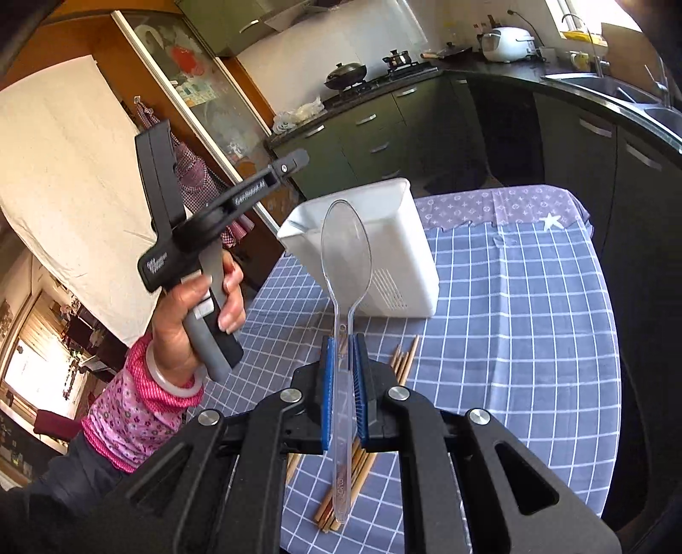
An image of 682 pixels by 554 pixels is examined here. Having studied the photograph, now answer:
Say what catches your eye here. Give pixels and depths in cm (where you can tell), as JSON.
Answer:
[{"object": "table", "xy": [512, 341], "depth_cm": 23.3}, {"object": "caddy", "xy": [397, 256], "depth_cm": 23.6}, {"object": "clear plastic spoon", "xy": [345, 243]}]

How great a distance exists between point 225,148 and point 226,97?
19.91 inches

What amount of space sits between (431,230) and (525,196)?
0.186 m

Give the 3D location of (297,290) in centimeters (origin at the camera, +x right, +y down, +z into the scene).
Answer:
(-7.6, 1.7, 47.5)

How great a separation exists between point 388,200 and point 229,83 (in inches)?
74.57

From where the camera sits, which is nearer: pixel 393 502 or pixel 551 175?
pixel 393 502

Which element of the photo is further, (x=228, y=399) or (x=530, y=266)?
(x=228, y=399)

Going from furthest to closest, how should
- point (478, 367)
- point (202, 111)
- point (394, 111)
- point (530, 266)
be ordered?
point (394, 111) → point (202, 111) → point (530, 266) → point (478, 367)

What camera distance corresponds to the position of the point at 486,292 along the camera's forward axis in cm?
28.6

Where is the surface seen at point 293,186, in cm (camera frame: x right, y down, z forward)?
(-33.4, -68.8, 181.1)

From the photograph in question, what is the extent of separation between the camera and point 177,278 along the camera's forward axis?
167 mm

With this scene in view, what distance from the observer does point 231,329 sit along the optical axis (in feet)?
0.697

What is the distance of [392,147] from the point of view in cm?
158.4

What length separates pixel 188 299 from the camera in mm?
171

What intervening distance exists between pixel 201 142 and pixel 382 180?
124.0cm

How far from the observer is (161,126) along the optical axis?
133 mm

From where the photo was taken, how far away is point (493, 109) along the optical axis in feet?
2.992

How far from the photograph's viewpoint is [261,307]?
498mm
